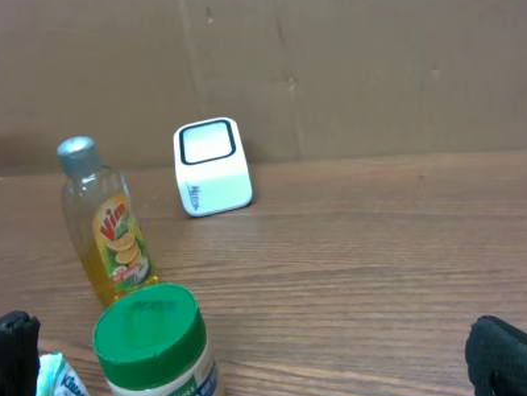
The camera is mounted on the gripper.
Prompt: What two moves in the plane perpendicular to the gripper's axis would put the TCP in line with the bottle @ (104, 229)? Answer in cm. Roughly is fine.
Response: left 14 centimeters, down 12 centimeters

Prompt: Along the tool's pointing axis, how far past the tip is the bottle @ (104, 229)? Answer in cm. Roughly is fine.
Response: approximately 25 centimeters

